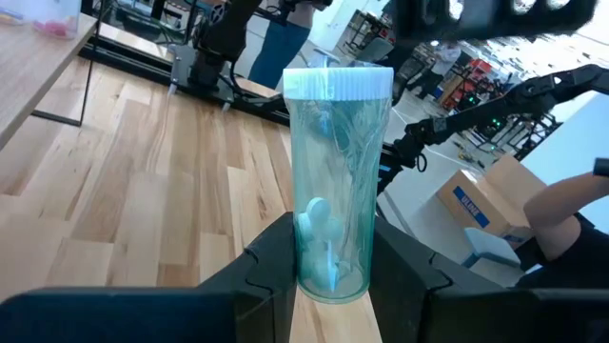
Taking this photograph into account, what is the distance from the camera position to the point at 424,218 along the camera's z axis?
9.626 feet

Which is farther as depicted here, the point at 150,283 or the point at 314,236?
the point at 150,283

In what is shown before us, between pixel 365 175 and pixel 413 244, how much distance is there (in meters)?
0.02

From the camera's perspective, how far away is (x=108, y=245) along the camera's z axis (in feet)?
1.03

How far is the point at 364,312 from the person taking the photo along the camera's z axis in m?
0.42

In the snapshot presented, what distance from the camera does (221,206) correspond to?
1.431ft

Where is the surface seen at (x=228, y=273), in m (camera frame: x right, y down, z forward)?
(-0.016, 0.020, 0.063)

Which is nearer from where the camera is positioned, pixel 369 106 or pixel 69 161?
pixel 369 106

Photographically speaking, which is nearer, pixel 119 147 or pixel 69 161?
pixel 69 161

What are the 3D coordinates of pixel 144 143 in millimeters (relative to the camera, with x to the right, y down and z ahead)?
(-239, -45, 453)

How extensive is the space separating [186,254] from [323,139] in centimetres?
32.3

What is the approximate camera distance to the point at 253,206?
470 mm

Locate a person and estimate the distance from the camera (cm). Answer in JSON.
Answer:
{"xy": [571, 224], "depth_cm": 72.3}

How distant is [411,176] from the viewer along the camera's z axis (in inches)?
141.16

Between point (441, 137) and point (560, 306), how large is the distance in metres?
0.88

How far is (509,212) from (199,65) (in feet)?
10.99

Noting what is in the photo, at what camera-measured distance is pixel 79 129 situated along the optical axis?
16.16 inches

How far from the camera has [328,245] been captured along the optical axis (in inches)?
3.36
